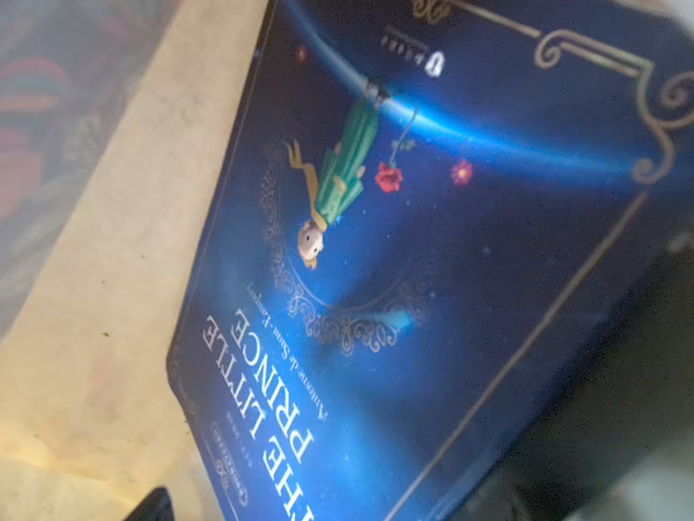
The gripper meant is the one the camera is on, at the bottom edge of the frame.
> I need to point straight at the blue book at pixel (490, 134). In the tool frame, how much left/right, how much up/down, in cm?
2.9 centimetres to the right / 7.2 centimetres up
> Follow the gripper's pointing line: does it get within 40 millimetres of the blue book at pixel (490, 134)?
No
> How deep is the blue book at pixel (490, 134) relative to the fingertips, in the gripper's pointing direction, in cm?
2.4 centimetres
